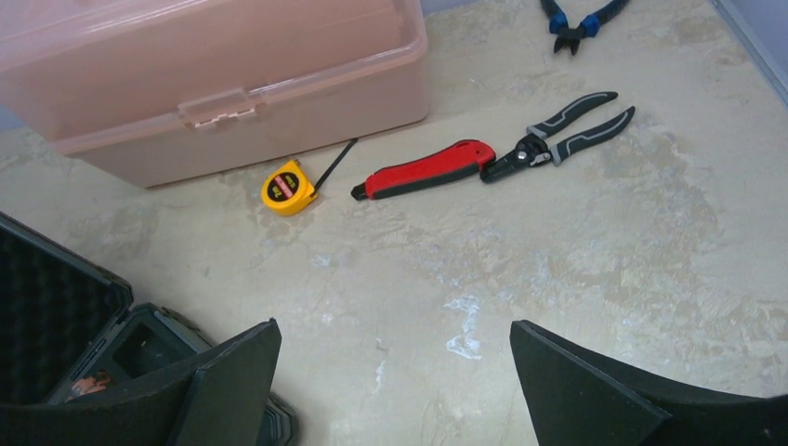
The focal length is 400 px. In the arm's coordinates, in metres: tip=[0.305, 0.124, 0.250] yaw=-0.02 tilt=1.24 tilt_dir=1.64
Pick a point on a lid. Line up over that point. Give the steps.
Lid: at (64, 297)
Spot straight below the gripper: (464, 396)
Offset right in the picture ≈ -0.372 m
Offset up in the picture ≈ 0.090 m
Picture right, in the arm's axes = (cos(yaw), sin(yaw)) = (cos(-0.02), sin(-0.02)) = (1.000, -0.020)
Picture up, in the arm's axes = (-sin(yaw), cos(yaw)) = (0.020, 1.000)
Move = offset right × picture right + offset up × picture up = -0.372 × (1.000, -0.020) + 0.090 × (0.020, 1.000) = (-0.370, 0.097) m
Goal = tip + move = (0.305, 0.124) + (-0.370, 0.097) = (-0.065, 0.221) m
Length of the move = √((-0.370)² + 0.097²) = 0.383 m
Lined up already (within 0.02 m)? 0.383 ≥ 0.02, so no
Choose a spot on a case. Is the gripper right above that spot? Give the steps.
Case: at (173, 90)
Spot straight below the gripper: (464, 396)
Offset right in the picture ≈ -0.243 m
Offset up in the picture ≈ 0.267 m
Picture right, in the arm's axes = (cos(yaw), sin(yaw)) = (cos(-0.02), sin(-0.02)) = (1.000, -0.020)
Picture up, in the arm's axes = (-sin(yaw), cos(yaw)) = (0.020, 1.000)
Move = offset right × picture right + offset up × picture up = -0.243 × (1.000, -0.020) + 0.267 × (0.020, 1.000) = (-0.238, 0.272) m
Goal = tip + move = (0.305, 0.124) + (-0.238, 0.272) = (0.067, 0.396) m
Length of the move = √((-0.238)² + 0.272²) = 0.361 m
Lined up (within 0.02 m)? 0.361 ≥ 0.02, so no
